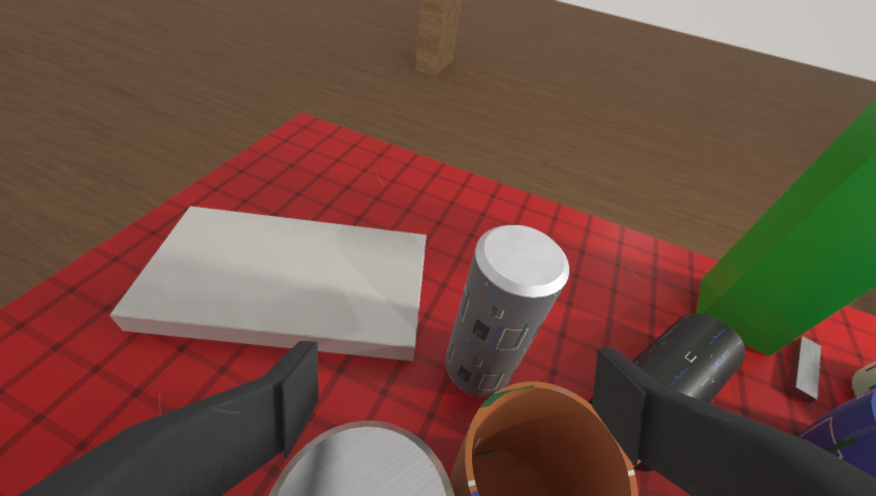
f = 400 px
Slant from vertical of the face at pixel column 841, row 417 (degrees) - 3°
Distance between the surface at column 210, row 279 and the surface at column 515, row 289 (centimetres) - 24.7 cm
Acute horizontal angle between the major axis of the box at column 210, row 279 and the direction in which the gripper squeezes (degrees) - 2°
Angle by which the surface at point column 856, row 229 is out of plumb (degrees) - 0°
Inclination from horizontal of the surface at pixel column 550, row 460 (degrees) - 87°
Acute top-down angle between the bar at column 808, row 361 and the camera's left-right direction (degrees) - 51°
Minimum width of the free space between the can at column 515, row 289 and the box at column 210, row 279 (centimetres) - 2.5 cm
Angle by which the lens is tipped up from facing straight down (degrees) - 44°
